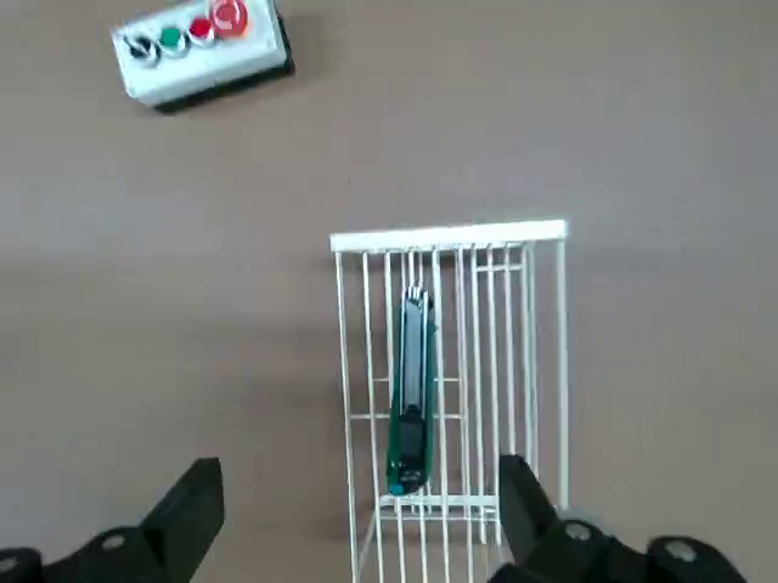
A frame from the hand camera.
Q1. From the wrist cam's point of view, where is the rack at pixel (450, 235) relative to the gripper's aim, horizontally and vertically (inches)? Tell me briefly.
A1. Correction is 2.0 inches right and 3.0 inches up.

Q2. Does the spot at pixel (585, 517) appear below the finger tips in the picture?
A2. Yes.

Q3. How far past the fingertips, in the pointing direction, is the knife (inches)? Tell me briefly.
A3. The knife is 8.9 inches ahead.

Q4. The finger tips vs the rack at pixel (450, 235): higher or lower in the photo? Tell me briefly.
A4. The finger tips are lower in the photo.

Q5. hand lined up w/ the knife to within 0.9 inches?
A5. no

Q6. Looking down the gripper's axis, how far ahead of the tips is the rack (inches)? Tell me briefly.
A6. Approximately 8.0 inches.

